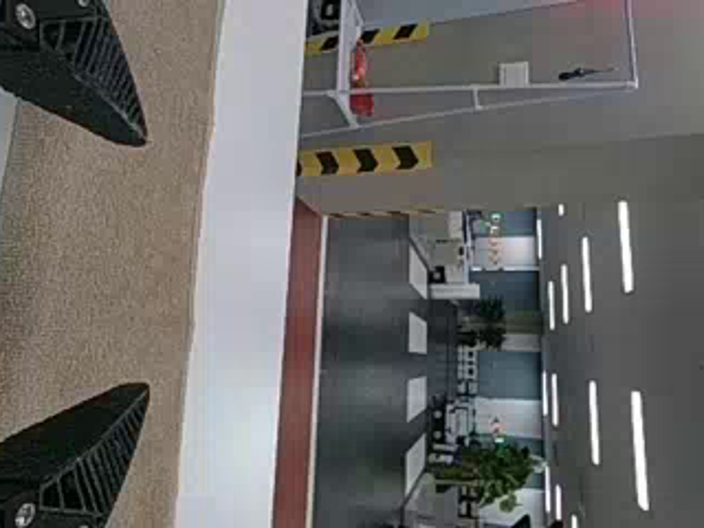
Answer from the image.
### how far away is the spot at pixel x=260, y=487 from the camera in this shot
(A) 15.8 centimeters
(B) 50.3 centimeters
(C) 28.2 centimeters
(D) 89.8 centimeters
B

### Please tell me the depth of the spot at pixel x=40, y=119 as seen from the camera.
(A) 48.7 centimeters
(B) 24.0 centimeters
B

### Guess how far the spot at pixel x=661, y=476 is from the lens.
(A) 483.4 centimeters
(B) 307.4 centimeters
A

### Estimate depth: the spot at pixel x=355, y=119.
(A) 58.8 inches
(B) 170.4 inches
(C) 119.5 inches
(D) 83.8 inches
D

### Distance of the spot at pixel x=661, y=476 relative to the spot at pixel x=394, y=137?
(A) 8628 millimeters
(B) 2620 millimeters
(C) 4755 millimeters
C

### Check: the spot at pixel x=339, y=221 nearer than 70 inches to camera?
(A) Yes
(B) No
B

